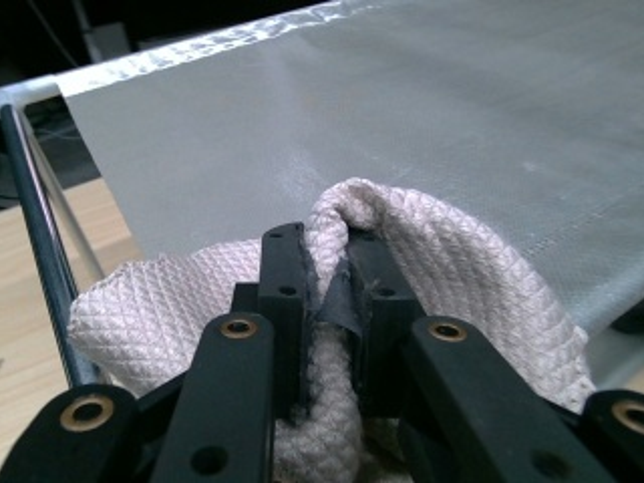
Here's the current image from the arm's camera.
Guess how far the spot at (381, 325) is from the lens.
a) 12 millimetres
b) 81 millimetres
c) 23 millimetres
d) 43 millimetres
b
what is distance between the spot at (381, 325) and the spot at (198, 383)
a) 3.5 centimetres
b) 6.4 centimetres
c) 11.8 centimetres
a
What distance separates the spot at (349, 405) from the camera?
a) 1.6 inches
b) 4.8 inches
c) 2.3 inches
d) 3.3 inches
d
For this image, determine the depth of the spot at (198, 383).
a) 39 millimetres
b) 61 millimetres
b
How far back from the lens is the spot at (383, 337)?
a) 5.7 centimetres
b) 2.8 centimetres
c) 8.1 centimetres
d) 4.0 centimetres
c
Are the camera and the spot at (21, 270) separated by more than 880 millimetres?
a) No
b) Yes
a
